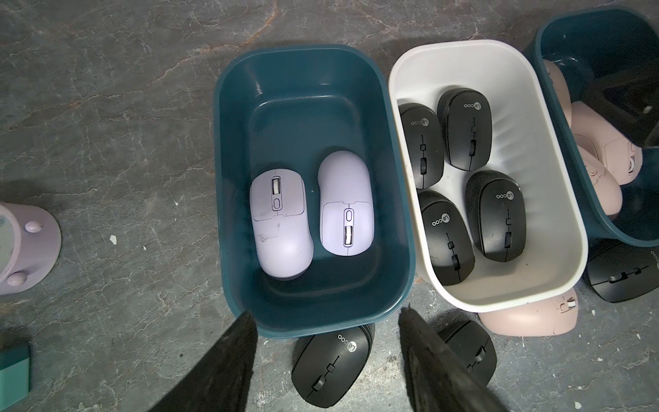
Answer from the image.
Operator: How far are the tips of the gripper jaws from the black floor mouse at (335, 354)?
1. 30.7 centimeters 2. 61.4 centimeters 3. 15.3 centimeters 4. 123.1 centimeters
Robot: 3
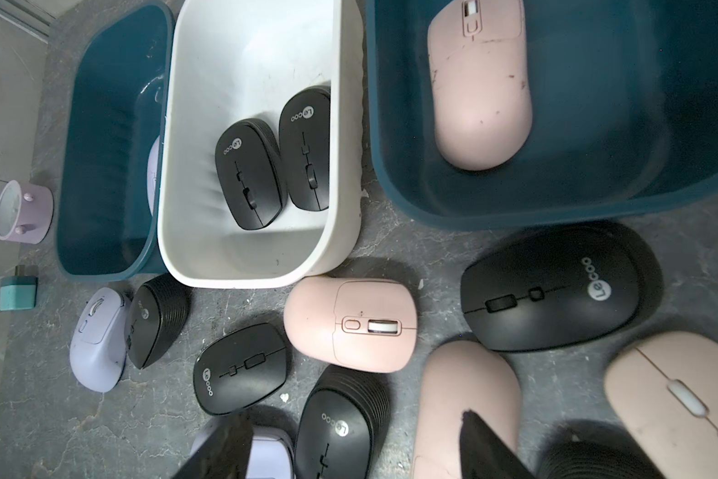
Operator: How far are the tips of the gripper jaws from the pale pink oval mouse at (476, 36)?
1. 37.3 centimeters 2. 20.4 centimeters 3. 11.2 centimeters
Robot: 2
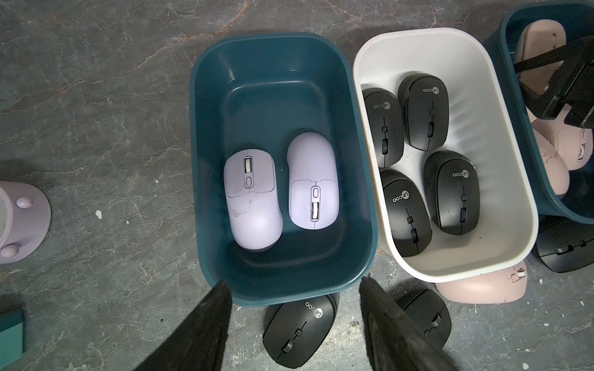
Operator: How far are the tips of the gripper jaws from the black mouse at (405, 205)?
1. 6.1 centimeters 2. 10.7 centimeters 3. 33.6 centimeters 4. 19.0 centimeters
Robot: 4
